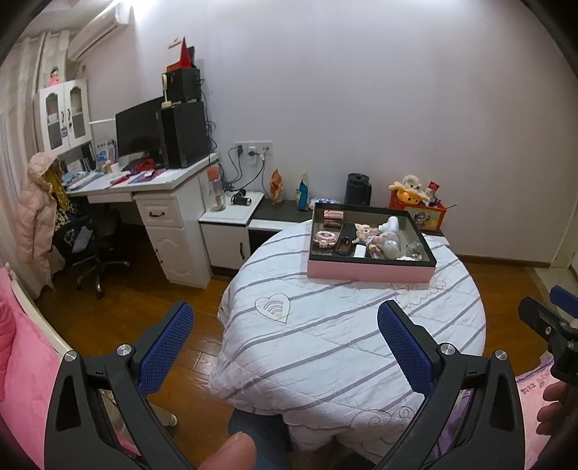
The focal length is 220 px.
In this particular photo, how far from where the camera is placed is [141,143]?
4.073 ft

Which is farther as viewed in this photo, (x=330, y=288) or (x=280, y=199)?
(x=280, y=199)

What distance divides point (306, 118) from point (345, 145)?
0.28 metres

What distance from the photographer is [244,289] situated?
42.7 cm

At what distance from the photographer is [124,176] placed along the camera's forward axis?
3.736 ft

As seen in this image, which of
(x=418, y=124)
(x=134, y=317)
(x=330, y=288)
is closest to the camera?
(x=330, y=288)

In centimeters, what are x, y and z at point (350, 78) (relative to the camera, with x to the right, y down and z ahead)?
(37.9, -89.9, 98.4)

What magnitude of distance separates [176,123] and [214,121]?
352 millimetres

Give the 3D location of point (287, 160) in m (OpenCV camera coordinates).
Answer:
(0.023, -0.481, 1.339)

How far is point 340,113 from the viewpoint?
1.11 m

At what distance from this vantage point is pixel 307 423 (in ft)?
0.81

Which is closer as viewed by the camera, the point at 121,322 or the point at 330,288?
the point at 330,288

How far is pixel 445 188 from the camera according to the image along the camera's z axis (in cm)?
119.4

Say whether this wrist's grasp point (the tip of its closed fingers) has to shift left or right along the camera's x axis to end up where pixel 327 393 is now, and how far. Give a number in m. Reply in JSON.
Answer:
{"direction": "right", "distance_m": 0.062}

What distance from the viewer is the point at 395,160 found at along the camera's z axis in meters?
1.20

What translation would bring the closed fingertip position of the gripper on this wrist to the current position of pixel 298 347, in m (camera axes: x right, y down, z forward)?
(0.025, 0.139, 0.191)

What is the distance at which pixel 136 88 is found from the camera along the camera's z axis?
1.14 meters

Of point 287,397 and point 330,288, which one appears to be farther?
point 330,288

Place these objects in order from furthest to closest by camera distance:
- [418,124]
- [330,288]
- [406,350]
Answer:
[418,124]
[330,288]
[406,350]

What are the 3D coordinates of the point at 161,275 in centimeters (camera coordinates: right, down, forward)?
(-90.6, 28.0, 146.7)

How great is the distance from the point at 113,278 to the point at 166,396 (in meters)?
1.12

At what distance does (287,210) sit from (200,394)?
3.714 feet

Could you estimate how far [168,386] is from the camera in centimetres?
80.7

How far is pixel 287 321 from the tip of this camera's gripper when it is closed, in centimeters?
25.8

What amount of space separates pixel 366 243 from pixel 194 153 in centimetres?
109.0

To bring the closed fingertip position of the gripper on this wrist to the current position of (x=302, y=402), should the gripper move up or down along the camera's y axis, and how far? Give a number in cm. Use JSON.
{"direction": "down", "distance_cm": 19.8}

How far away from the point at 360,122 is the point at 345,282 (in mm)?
1074
